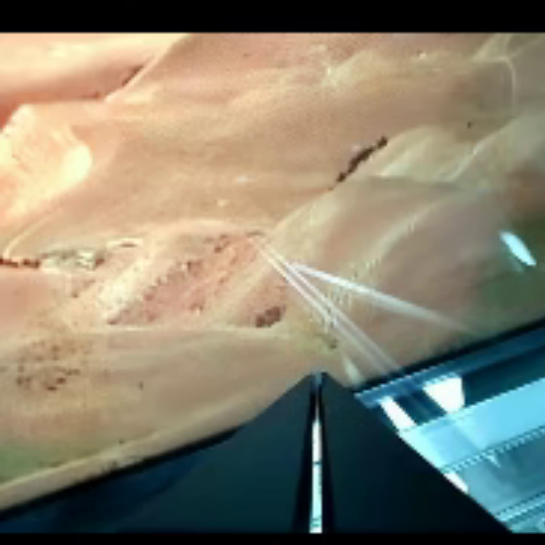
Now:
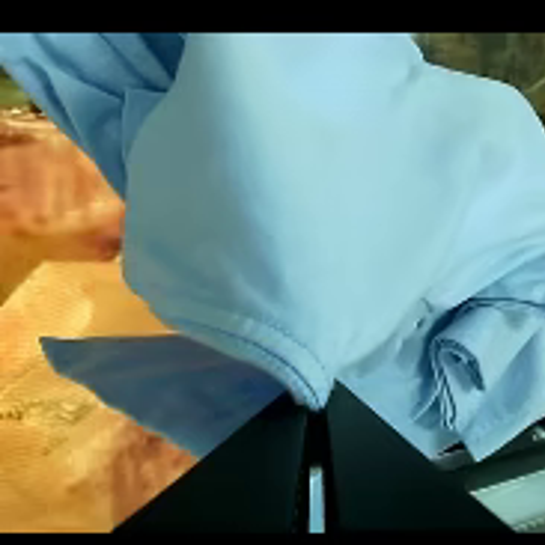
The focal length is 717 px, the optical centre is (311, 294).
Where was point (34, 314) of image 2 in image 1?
out of view
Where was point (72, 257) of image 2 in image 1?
out of view
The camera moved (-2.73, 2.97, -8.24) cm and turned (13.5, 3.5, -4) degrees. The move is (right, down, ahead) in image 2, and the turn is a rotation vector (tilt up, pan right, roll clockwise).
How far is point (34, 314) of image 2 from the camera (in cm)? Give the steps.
Match in image 1: out of view, so can't triangulate
Depth by eye ≈ 35.0 cm
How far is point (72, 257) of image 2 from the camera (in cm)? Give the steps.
Match in image 1: out of view, so can't triangulate
Depth by eye ≈ 35.1 cm
